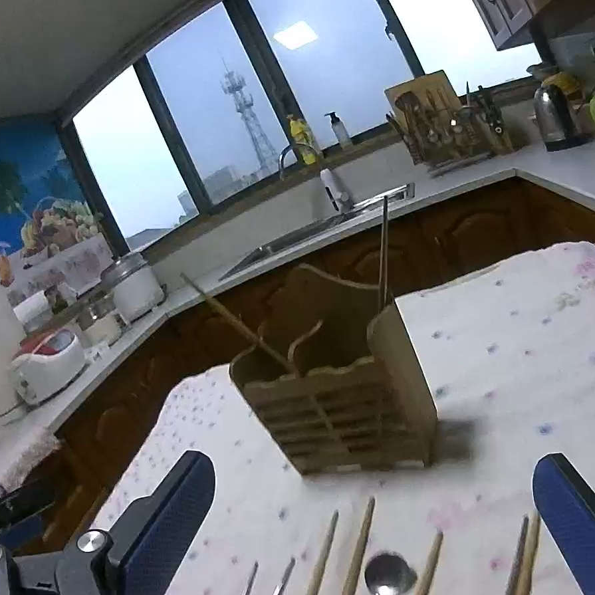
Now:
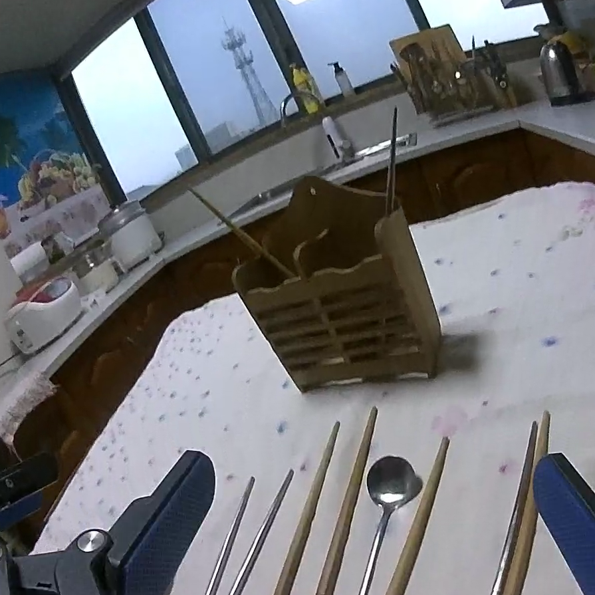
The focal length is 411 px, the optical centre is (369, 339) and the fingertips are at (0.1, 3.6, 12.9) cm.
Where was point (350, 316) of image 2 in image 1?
[346, 411]
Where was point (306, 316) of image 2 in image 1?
[302, 410]
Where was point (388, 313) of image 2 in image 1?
[383, 410]
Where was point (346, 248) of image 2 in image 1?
[340, 342]
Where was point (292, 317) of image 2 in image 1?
[289, 410]
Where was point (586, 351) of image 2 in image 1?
[581, 438]
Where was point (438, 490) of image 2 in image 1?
[432, 581]
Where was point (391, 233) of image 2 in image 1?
[383, 331]
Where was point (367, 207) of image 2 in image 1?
[360, 298]
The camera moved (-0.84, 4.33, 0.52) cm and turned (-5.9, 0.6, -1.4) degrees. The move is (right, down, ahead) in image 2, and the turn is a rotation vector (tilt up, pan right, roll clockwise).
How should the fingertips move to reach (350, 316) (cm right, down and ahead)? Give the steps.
In image 1: (346, 411)
Lens distortion: small
Corrected for the turn = (346, 411) rotated by (5.9, -0.6, 1.4) degrees = (341, 367)
Shift in y = 367 - 316 = 51 px
Pixels from centre = 367 - 339 = 28 px
Depth = (focal length · move down - pixels from centre · move ahead) / shift = (411 · 4.33 - 28 · 0.52) / 51 = (1779.63 - 14.56) / 51 = 1765.07 / 51 = 34.6 cm
Right of the camera = (x - centre x) · depth / focal length = (350 - 369) · 34.6 / 411 = -1.6 cm
Down from the camera = (y - centre y) · depth / focal length = (316 - 339) · 34.6 / 411 = -1.9 cm
From the fingertips = (right, down, depth) - fingertips = (-1.6, -1.9, 34.6) - (0.1, 3.6, 12.9) = (-1.7, -5.5, 21.7) cm
Between the fingers? no
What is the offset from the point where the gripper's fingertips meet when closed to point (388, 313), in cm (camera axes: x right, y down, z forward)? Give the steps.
In image 1: (383, 410)
Lens distortion: small
Corrected for the turn = (383, 410) rotated by (5.9, -0.6, 1.4) degrees = (377, 367)
Shift in y = 367 - 313 = 54 px
Pixels from centre = 367 - 339 = 28 px
Depth = (focal length · move down - pixels from centre · move ahead) / shift = (411 · 4.33 - 28 · 0.52) / 54 = (1779.63 - 14.56) / 54 = 1765.07 / 54 = 32.7 cm
Right of the camera = (x - centre x) · depth / focal length = (388 - 369) · 32.7 / 411 = 1.5 cm
Down from the camera = (y - centre y) · depth / focal length = (313 - 339) · 32.7 / 411 = -2.1 cm
From the fingertips = (right, down, depth) - fingertips = (1.5, -2.1, 32.7) - (0.1, 3.6, 12.9) = (1.4, -5.7, 19.8) cm
Between the fingers? no
